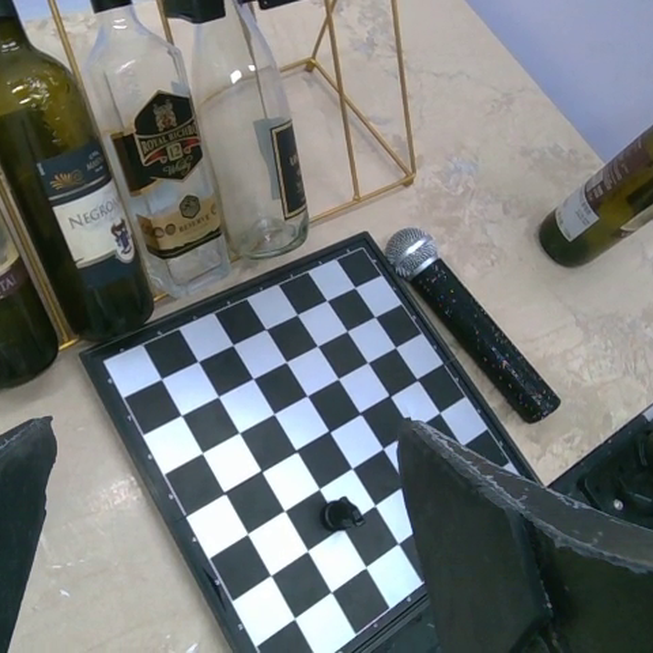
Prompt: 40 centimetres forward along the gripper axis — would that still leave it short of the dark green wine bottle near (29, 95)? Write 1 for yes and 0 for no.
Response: 0

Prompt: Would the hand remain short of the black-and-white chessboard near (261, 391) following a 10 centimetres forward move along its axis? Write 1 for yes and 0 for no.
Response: 1

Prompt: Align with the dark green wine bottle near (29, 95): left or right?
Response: left

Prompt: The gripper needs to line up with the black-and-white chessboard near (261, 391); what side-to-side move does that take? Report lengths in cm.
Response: right by 1.3 centimetres

